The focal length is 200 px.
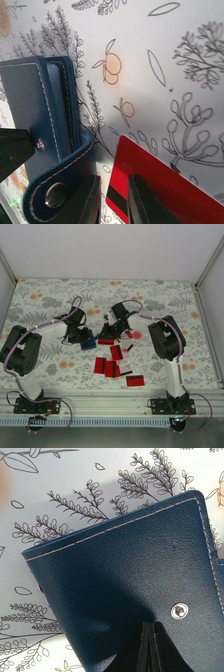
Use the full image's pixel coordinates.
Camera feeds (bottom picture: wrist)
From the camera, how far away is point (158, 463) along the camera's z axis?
0.306 feet

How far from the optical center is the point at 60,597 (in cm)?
8.4

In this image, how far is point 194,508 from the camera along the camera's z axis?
0.081 m

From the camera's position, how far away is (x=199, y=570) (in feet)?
0.292

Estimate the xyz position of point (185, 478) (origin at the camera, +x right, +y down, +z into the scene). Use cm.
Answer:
(3.7, -4.1, 9.7)

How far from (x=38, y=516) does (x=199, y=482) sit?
0.079 m

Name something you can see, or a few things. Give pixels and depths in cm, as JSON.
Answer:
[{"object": "holder", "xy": [133, 573], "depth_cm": 8.5}]

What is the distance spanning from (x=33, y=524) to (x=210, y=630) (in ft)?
0.324

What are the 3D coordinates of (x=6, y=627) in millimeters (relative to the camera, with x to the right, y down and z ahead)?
(-47, 30, 99)

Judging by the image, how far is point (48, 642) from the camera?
4.09 inches

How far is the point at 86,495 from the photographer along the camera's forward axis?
0.301ft

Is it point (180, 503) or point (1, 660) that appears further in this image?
point (1, 660)

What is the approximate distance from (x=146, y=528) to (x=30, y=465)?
5.3 cm

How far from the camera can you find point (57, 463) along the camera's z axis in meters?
0.088

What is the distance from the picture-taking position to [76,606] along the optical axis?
8.6 centimetres

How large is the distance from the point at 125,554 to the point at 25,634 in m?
0.061
